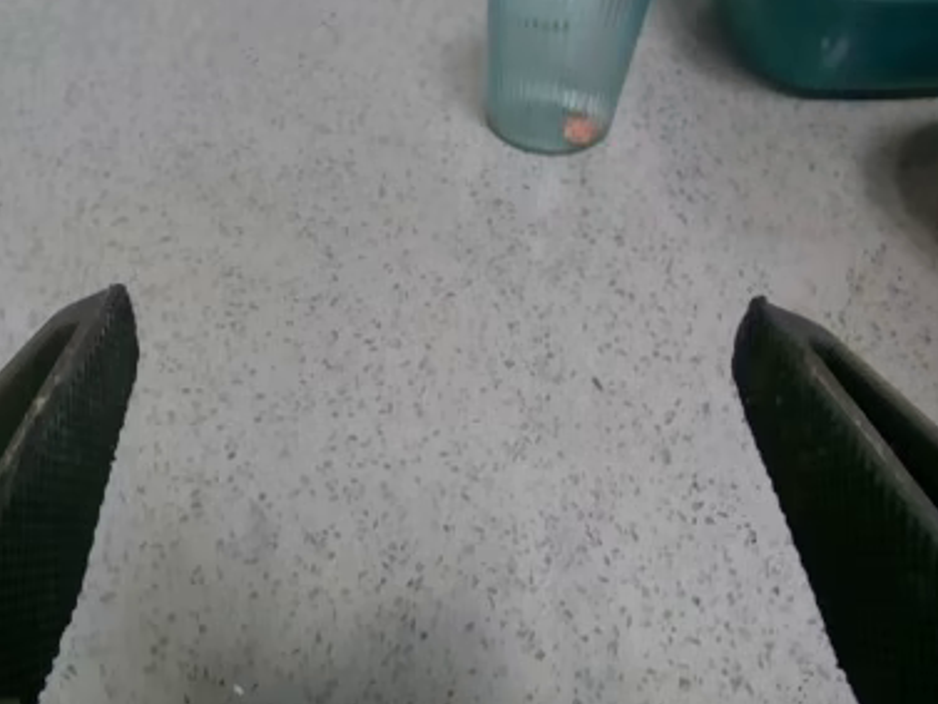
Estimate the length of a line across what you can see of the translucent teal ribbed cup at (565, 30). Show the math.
Real size ~ 7.1 cm
Edges: (489, 29), (639, 31)
Apparent size = sqrt((639 - 489)**2 + (31 - 29)**2) = 150 px
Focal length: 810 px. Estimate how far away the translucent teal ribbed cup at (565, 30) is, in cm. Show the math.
Distance from the camera = focal length * real size / apparent size = 810 * 7.1 / 150 = 38.3 cm
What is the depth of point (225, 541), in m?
0.305
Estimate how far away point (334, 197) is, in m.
0.425
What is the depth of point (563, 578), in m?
0.291
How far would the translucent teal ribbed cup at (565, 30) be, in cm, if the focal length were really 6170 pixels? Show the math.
Distance from the camera = focal length * real size / apparent size = 6170 * 7.1 / 150 = 292.0 cm
